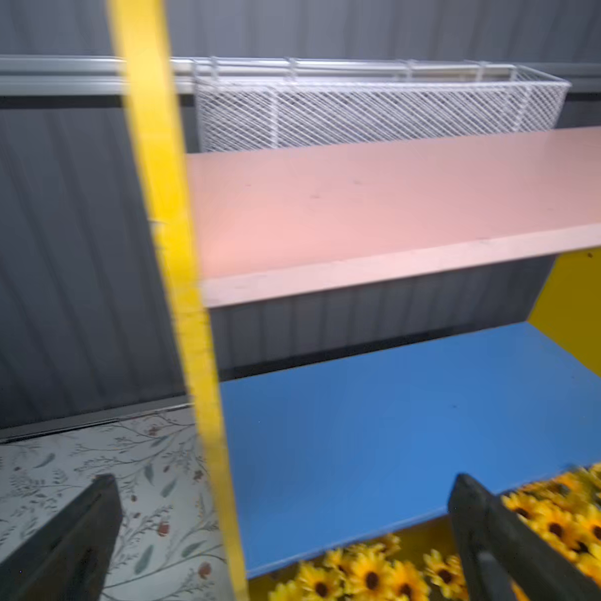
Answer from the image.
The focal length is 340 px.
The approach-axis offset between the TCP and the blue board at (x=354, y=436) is 208 mm.
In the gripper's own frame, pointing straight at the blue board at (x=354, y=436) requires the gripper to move down.
